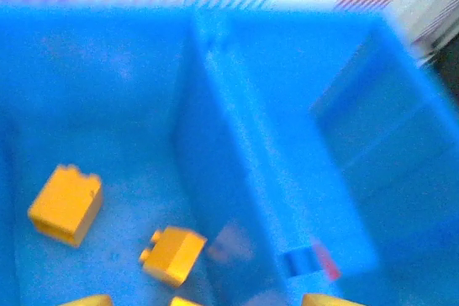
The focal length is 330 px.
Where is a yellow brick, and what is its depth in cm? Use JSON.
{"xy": [63, 211], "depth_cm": 20.8}
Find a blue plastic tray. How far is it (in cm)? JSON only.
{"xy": [269, 132], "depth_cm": 17.3}
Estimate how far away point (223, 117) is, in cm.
18.0
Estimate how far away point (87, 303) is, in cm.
8.2
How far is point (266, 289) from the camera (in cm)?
15.8
